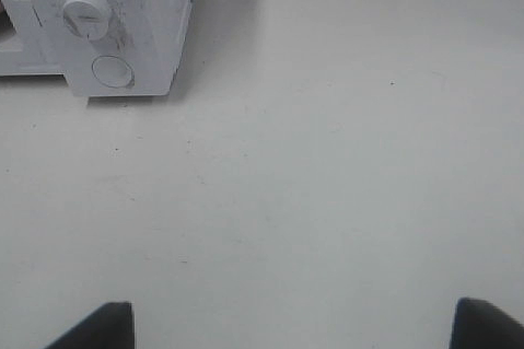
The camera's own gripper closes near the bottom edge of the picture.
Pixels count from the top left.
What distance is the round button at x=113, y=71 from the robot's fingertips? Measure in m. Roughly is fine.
Close to 0.44 m.
